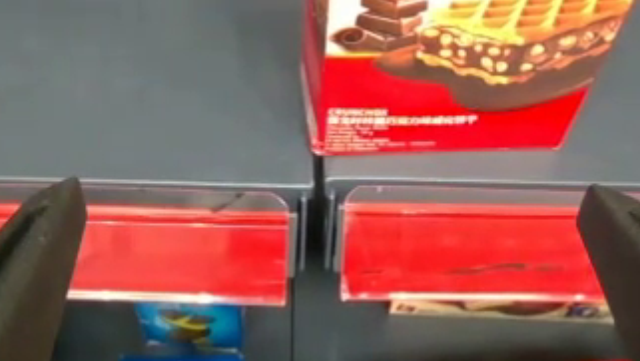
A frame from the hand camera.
Which is farther from the spot the photo was taken from, the spot at <573, 316> or the waffle box at pixel <471, 4>?
Answer: spot at <573, 316>
Which is farther from the spot the photo was taken from, the spot at <176, 330> or the spot at <587, 106>?
Answer: spot at <176, 330>
Which is farther from the spot the photo was taken from, the spot at <533, 152> or the spot at <118, 2>?
Answer: spot at <118, 2>
Is the spot at <174, 68> less than 50cm from the camera? Yes or no?
Answer: Yes.
Find the distance between the spot at <120, 56> and the camera. Report lengths in centimeters. Just the number.
Answer: 28.9
